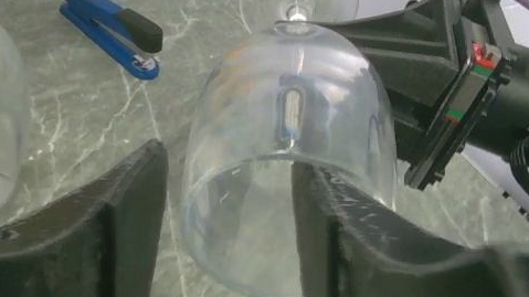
Is the blue stapler at 114,27 to the gripper's left or to its right?
A. right
B. left
-> B. left
how far away is the blue stapler at 114,27 from the camera in this shot
A. 117.8 cm
B. 55.5 cm
C. 250.4 cm
D. 26.1 cm
-> B. 55.5 cm
